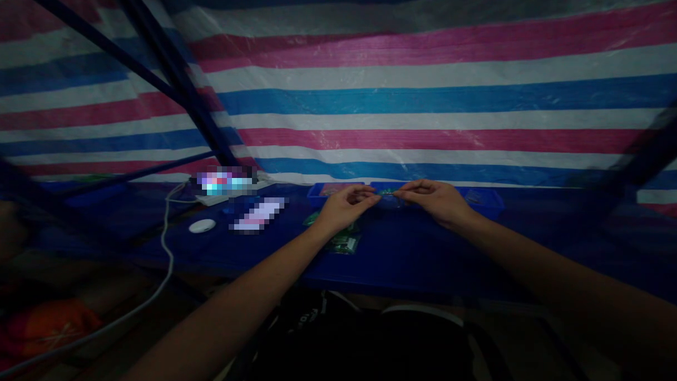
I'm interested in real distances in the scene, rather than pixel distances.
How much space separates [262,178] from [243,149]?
14.2cm

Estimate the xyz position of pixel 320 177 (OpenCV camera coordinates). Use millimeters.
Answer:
(-63, -63, 668)

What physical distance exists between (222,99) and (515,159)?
0.862m

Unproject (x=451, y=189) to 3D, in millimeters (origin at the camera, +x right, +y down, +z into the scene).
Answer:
(198, -1, 300)

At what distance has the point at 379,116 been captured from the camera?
1.629ft

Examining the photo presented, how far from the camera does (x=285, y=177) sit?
0.688m

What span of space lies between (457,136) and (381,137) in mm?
212

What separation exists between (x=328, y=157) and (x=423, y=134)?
294mm

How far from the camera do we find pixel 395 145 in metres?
0.532

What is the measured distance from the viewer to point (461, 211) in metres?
0.265

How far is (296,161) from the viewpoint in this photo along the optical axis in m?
0.643

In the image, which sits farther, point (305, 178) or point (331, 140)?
point (305, 178)

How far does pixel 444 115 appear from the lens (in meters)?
0.464

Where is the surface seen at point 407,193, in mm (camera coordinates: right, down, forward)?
(125, 7, 318)

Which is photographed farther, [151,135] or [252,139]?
[151,135]

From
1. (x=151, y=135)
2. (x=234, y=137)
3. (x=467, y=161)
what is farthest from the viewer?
(x=151, y=135)

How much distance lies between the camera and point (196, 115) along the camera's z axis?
58.5 cm

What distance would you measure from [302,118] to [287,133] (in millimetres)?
78

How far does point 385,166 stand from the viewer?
0.570 meters

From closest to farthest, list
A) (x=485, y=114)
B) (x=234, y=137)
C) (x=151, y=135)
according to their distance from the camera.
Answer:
1. (x=485, y=114)
2. (x=234, y=137)
3. (x=151, y=135)

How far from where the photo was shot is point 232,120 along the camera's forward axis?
0.585 metres

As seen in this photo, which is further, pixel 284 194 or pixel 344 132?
pixel 284 194

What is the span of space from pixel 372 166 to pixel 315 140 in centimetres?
20.1
